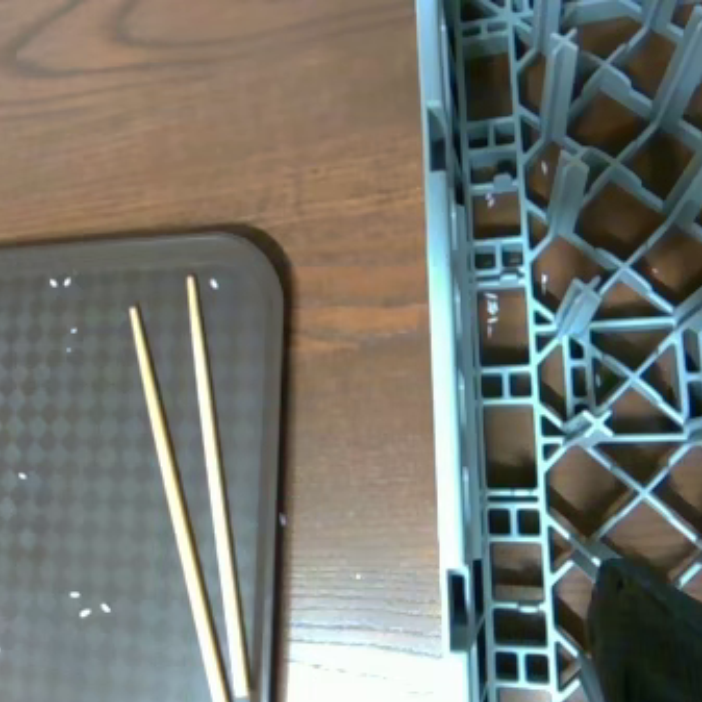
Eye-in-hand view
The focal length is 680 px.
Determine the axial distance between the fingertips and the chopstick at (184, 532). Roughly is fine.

0.24 m from the fingertips.

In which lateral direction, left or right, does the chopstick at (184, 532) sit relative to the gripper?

For the chopstick at (184, 532), it's left.

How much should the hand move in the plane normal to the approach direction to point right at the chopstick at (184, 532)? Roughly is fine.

Go 0.05 m to the left and 0.17 m down.

